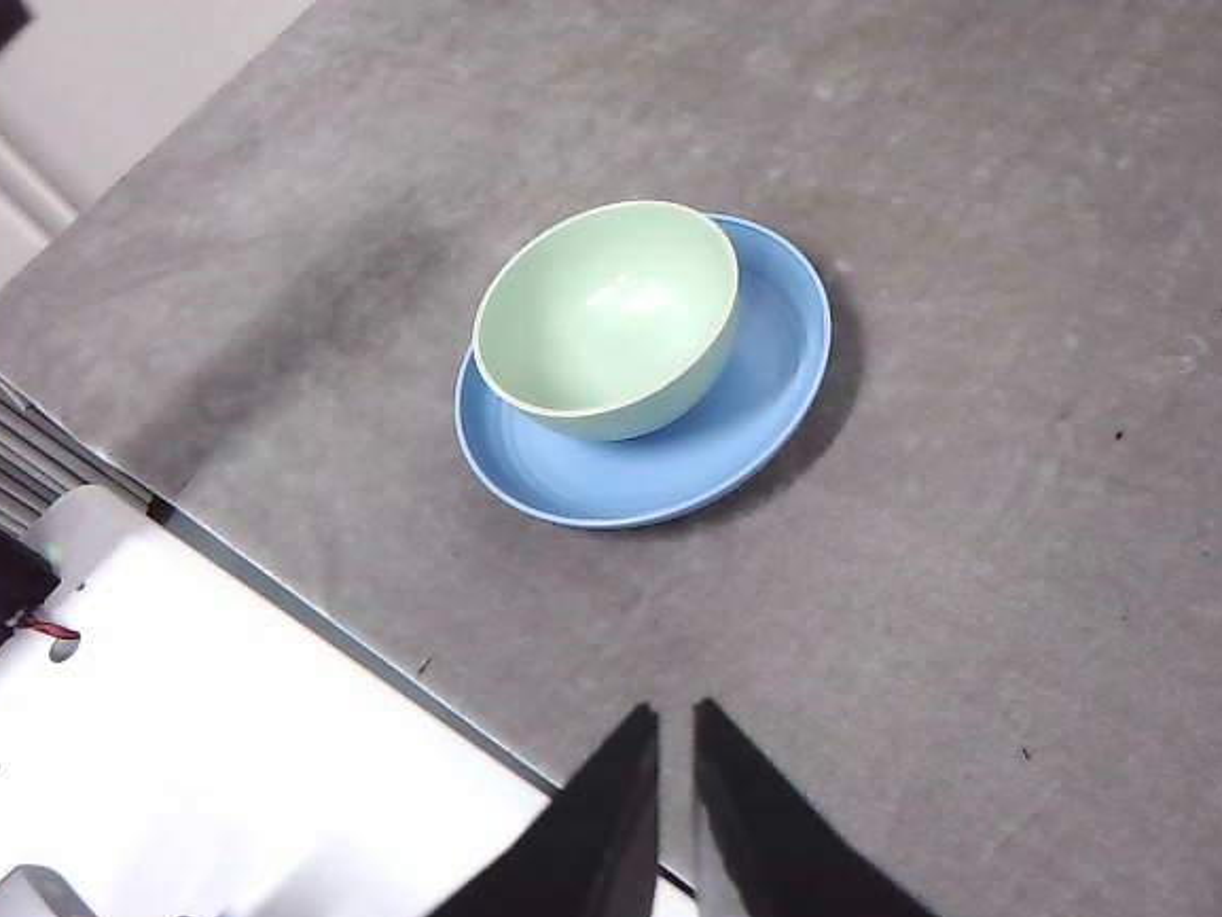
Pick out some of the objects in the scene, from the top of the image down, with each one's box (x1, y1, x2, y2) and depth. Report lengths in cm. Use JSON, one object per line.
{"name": "light green bowl", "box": [472, 201, 739, 440], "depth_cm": 51.3}
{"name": "blue plate", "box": [455, 214, 830, 529], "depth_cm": 47.7}

